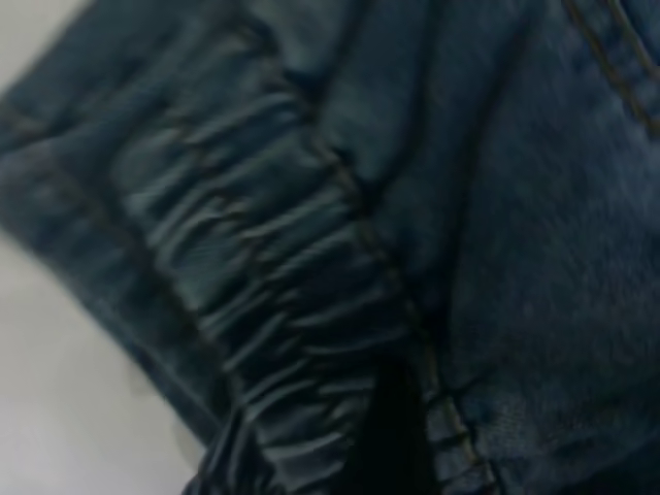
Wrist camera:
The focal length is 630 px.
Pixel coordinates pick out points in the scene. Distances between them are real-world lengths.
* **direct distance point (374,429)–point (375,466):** 1 centimeter
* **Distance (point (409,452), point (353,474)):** 1 centimeter
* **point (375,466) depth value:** 9 centimeters
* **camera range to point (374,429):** 10 centimeters
